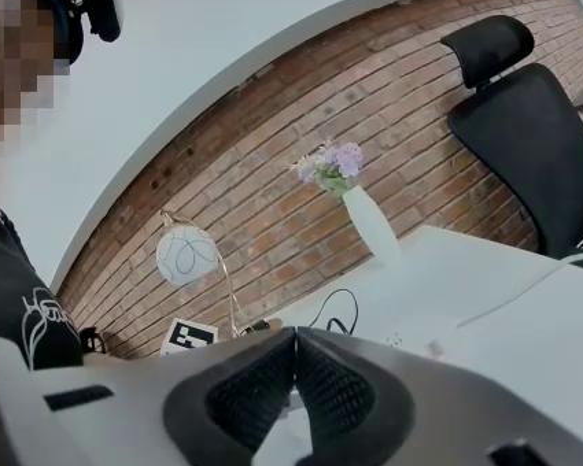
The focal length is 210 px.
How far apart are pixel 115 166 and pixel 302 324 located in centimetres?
76.5

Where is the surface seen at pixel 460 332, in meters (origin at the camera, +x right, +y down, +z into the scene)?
(0.207, 0.124, 0.200)

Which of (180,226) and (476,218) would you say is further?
(476,218)

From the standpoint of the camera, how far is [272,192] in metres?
0.638

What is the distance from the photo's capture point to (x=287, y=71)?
1.875 feet

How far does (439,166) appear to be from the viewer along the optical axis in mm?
545

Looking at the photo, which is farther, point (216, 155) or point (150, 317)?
point (150, 317)

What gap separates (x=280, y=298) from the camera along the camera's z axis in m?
0.687

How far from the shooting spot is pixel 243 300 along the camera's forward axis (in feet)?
2.333

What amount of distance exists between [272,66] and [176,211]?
60.8 centimetres

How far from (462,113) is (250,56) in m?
0.622

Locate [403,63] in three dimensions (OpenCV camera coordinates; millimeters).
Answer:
(368, -554, 510)

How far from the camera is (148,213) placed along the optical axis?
0.724 meters

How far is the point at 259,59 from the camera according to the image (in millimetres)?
502

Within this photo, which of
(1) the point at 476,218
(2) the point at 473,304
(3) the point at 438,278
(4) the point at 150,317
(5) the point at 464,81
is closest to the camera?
(2) the point at 473,304

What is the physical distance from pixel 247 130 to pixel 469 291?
0.693m

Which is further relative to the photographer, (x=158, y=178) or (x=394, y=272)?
(x=158, y=178)

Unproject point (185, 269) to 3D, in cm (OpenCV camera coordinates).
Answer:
(-20.8, 7.3, 38.3)

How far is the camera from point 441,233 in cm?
45.0

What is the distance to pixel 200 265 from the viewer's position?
1.313 ft

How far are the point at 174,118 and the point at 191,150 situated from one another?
0.137 meters

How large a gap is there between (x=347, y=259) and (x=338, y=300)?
0.168 m

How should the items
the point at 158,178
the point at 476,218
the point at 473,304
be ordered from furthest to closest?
the point at 158,178
the point at 476,218
the point at 473,304
